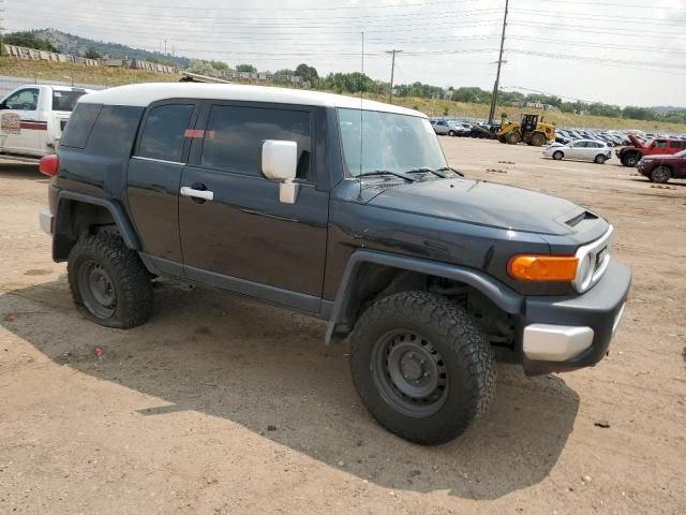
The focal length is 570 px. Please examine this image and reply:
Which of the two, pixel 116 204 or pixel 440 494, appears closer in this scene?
pixel 440 494

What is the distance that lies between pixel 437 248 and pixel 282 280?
1.14 m

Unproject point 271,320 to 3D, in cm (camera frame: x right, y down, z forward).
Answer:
(-65, 57, 521)

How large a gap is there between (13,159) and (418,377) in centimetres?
1270

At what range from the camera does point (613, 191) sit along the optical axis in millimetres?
17453

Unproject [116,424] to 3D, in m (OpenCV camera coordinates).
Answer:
(-1.36, 1.00, 3.42)

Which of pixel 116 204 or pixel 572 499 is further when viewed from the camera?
pixel 116 204

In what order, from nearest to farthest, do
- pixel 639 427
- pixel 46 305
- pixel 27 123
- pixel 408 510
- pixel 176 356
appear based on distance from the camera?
pixel 408 510 → pixel 639 427 → pixel 176 356 → pixel 46 305 → pixel 27 123

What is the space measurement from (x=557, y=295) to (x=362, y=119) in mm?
1723

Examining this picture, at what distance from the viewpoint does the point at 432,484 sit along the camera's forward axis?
119 inches

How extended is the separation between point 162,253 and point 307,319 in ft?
4.99

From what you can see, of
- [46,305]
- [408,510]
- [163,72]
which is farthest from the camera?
[163,72]

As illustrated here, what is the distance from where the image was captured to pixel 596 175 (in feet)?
77.4

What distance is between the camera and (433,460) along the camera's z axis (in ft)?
10.5

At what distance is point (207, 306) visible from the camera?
217 inches

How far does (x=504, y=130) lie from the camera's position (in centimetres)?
4759

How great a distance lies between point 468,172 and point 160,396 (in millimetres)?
17593

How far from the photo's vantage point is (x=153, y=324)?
16.3 ft

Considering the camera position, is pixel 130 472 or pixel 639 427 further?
pixel 639 427

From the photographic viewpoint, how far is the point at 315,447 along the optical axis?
129 inches

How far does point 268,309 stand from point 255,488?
2.67 meters

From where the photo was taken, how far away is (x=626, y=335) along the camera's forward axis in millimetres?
5160

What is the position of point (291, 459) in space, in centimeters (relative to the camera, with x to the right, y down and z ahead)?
(-29, 112, 317)
